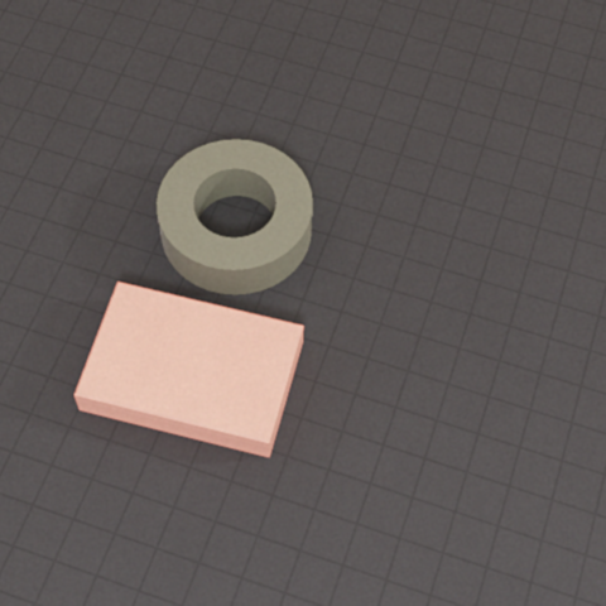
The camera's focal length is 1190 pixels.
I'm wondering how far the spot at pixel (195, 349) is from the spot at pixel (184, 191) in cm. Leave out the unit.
6.7
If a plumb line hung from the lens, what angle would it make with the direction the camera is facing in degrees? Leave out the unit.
29
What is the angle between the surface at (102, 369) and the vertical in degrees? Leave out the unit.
90
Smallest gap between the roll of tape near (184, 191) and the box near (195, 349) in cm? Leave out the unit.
1.3
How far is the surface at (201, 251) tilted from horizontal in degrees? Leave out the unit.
0
